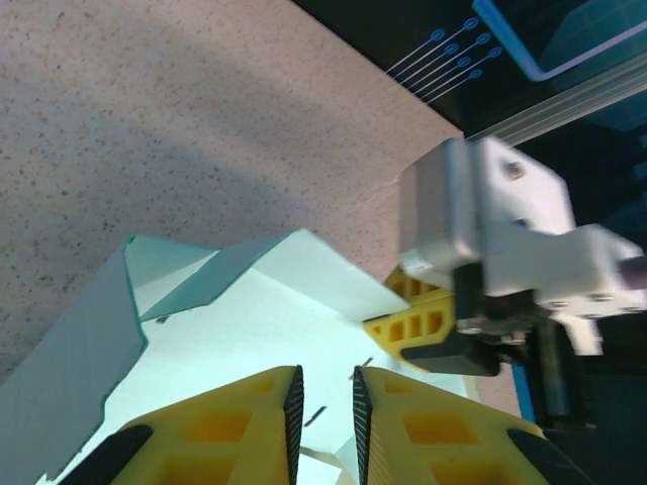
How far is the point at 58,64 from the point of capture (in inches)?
9.78

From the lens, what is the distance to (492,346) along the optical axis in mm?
167

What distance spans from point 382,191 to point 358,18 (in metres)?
0.221

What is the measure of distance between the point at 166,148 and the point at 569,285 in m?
0.273

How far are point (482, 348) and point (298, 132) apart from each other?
0.962 feet

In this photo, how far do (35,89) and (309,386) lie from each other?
0.244 meters

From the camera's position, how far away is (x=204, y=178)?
0.303 meters

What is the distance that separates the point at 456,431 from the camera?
2.65 inches

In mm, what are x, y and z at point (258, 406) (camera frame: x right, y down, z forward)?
(-11, 29, 69)

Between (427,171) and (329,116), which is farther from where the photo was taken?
(329,116)

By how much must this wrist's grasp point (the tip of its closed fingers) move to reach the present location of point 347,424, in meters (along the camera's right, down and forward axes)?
(0.016, 0.096, 0.187)

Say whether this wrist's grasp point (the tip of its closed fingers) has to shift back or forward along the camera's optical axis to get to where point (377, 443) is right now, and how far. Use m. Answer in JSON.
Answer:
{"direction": "back", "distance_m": 0.031}

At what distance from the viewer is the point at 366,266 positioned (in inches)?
16.24

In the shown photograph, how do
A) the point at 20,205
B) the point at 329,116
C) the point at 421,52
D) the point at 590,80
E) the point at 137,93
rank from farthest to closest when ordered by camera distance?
the point at 590,80, the point at 421,52, the point at 329,116, the point at 137,93, the point at 20,205

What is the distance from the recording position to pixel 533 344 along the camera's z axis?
149 mm

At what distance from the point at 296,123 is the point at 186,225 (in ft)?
0.576

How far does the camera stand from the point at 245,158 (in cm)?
33.6

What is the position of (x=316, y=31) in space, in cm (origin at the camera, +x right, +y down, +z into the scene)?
(-0.8, -25.6, 47.6)

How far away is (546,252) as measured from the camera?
9.4cm

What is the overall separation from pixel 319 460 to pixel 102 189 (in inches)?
9.11

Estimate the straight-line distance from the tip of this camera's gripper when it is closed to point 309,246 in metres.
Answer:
0.055

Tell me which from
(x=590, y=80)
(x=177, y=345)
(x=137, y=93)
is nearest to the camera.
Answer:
(x=177, y=345)

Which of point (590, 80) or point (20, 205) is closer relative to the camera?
point (20, 205)

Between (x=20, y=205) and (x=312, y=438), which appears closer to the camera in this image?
(x=20, y=205)

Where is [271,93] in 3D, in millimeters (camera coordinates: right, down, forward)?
(-51, -146, 385)

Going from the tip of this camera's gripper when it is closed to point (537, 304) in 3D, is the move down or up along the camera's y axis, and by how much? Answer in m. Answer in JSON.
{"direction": "up", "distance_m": 0.018}

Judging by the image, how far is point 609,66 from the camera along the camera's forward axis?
59.9 centimetres
